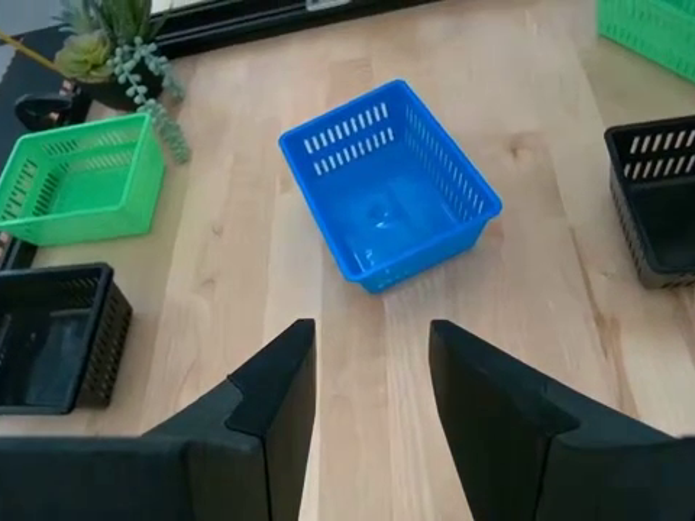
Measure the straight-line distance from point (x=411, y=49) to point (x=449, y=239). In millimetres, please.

264

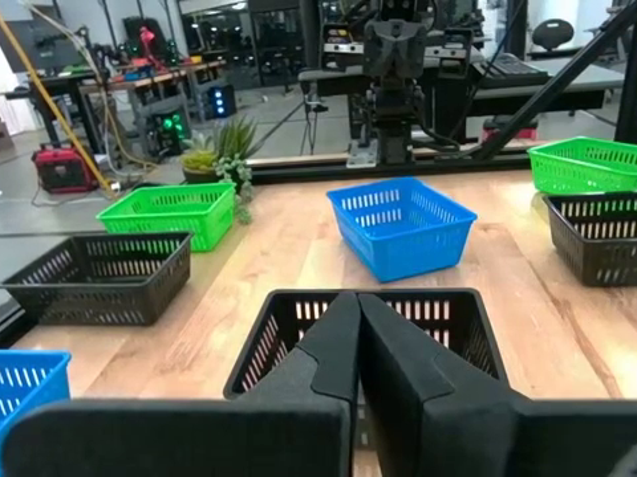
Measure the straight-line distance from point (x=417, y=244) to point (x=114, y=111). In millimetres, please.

4108

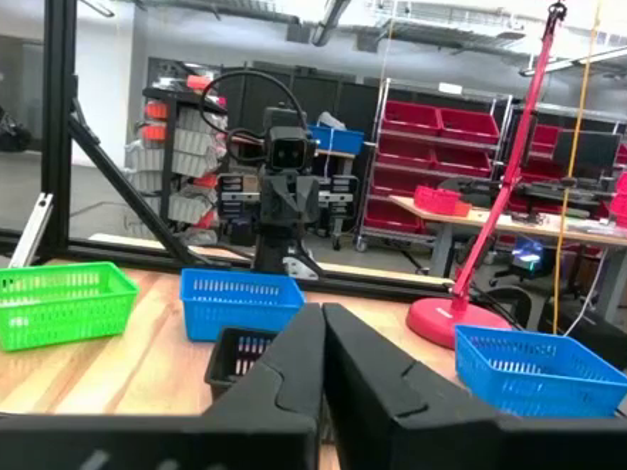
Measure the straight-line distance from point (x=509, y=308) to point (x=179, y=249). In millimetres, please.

558

